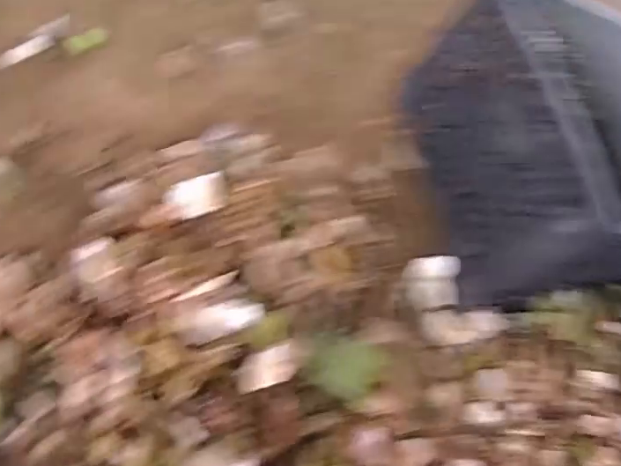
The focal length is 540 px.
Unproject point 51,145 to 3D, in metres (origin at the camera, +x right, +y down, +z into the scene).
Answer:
(-0.245, -0.093, 0.476)

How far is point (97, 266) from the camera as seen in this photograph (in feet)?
1.416

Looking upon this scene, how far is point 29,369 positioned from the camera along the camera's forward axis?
402mm

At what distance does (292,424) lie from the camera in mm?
461

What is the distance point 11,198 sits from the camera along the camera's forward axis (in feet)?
1.465

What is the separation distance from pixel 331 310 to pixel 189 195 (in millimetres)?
168

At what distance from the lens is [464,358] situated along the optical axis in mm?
556

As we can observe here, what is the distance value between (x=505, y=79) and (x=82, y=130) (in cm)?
40.2

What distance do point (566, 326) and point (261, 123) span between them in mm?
394

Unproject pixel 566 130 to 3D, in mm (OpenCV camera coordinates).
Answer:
(209, -90, 405)

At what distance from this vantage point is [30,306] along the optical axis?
0.409m

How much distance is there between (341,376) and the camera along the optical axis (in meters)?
0.487

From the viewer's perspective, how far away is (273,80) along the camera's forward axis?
580 mm

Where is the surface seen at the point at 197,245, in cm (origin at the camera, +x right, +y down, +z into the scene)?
(-9.6, 1.0, 45.5)

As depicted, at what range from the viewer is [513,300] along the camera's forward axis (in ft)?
1.840
